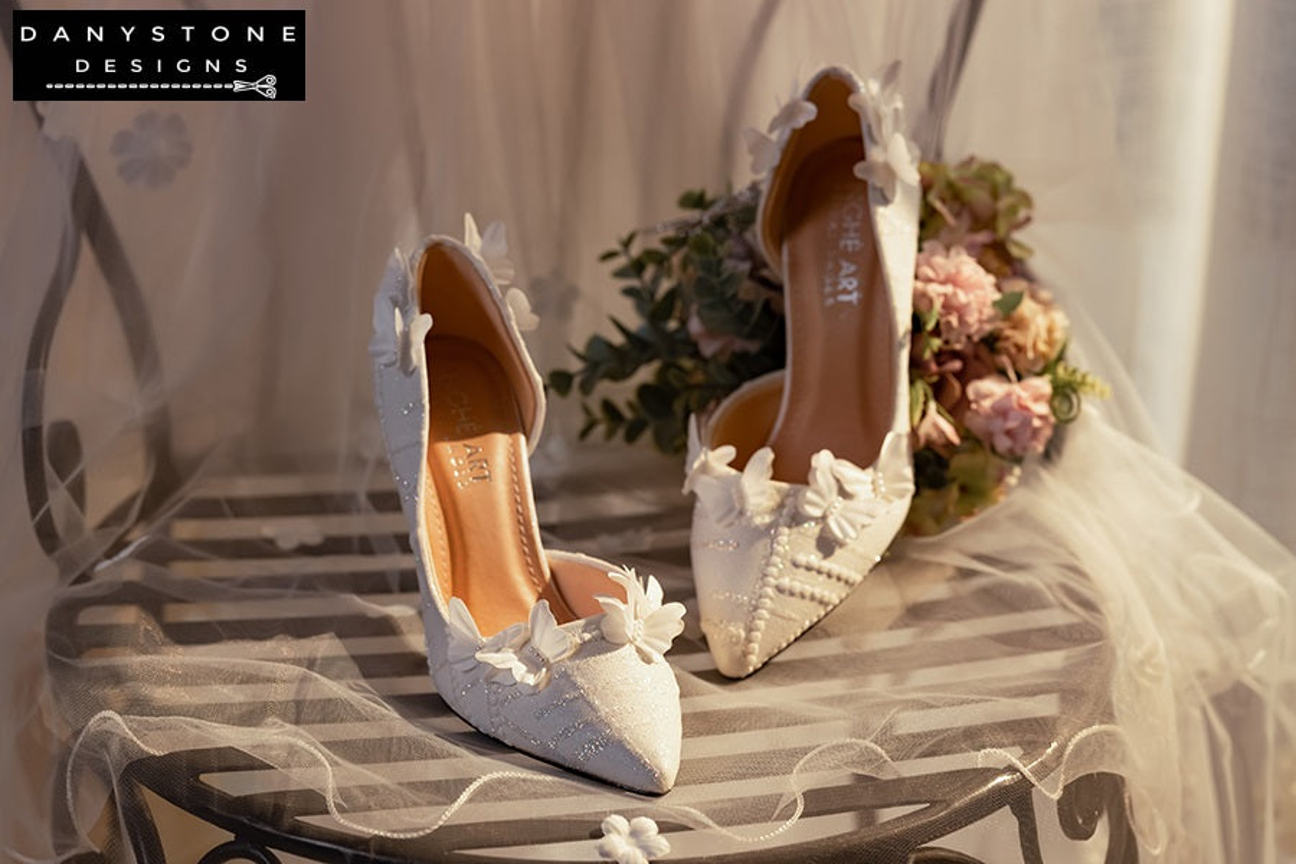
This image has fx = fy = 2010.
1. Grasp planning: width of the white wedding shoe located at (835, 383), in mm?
79 mm
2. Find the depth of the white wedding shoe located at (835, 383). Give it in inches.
30.0 in
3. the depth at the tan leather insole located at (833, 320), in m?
0.774 m
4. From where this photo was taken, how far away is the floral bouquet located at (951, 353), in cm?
75.5 cm
